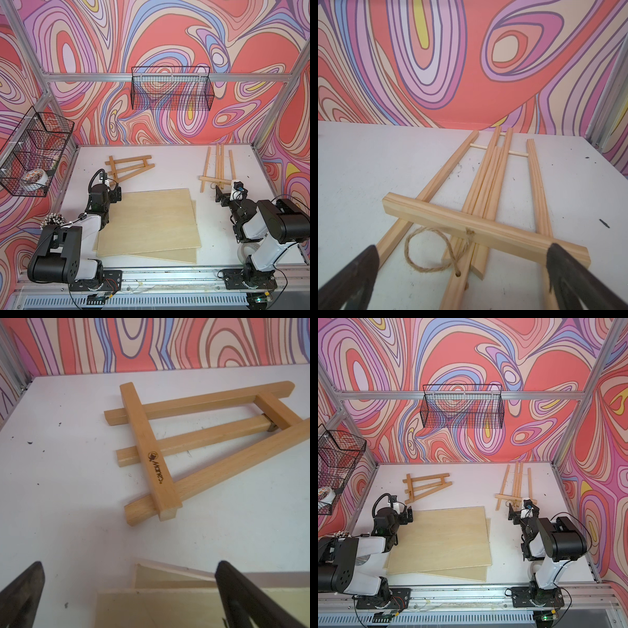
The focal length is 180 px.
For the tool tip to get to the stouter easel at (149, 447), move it 21 millimetres right, 24 millimetres up and 119 millimetres forward.
